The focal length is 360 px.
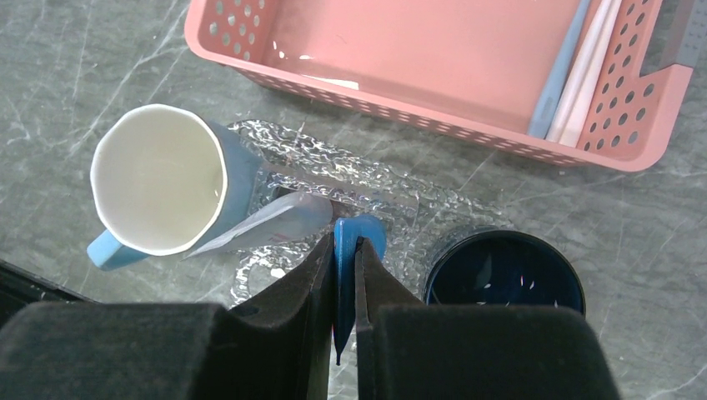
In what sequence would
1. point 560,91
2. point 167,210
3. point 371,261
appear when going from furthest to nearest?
1. point 560,91
2. point 167,210
3. point 371,261

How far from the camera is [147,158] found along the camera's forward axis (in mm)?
221

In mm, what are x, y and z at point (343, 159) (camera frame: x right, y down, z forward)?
(-14, -32, 302)

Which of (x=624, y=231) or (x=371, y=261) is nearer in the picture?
(x=371, y=261)

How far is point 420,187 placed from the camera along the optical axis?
0.970 ft

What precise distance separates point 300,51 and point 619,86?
0.792 ft

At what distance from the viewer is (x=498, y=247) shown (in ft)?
0.885

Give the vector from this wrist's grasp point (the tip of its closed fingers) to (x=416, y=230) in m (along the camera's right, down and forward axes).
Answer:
(0.052, 0.008, 0.147)

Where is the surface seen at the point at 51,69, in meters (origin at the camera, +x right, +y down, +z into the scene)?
(-0.285, -0.119, 0.330)

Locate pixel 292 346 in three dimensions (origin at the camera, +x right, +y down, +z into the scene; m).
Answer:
(-0.011, 0.025, 0.061)

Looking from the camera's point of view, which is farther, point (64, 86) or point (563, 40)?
point (64, 86)

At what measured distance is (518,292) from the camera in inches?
10.68

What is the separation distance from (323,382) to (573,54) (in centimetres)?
29.3

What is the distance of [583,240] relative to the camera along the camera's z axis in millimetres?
284

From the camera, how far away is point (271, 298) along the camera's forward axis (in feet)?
0.272

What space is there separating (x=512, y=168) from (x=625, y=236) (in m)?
0.102

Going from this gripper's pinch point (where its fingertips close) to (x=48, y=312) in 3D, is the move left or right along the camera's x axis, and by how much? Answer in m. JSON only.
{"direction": "left", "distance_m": 0.023}

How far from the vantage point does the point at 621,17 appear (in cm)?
26.4

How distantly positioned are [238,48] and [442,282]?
9.32 inches

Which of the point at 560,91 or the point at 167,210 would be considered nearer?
the point at 167,210

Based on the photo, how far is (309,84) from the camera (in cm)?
22.0

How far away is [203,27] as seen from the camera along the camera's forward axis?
9.06 inches

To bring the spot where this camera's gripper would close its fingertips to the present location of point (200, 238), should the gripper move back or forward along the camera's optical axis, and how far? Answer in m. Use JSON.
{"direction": "forward", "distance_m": 0.043}

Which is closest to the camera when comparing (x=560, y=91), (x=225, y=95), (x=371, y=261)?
(x=371, y=261)

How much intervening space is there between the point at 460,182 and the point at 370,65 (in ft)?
0.398

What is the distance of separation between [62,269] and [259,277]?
0.192m

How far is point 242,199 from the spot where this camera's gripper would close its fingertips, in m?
0.093
